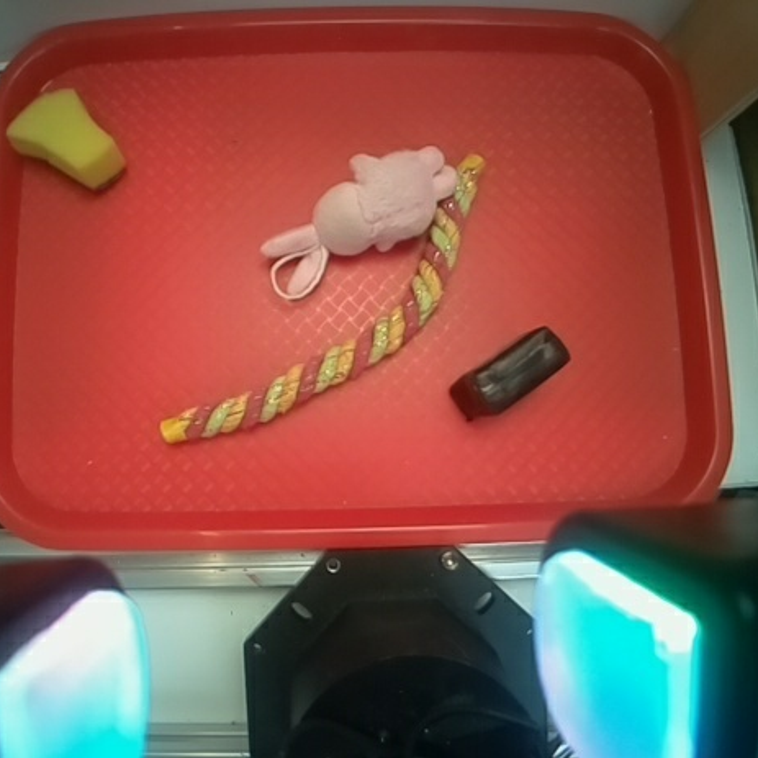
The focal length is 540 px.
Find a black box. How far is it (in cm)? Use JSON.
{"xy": [509, 372], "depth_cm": 25.5}
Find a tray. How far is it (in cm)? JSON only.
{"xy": [143, 326], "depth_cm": 29.6}
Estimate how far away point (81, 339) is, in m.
0.29
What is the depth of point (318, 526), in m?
0.28
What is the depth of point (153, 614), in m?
0.28
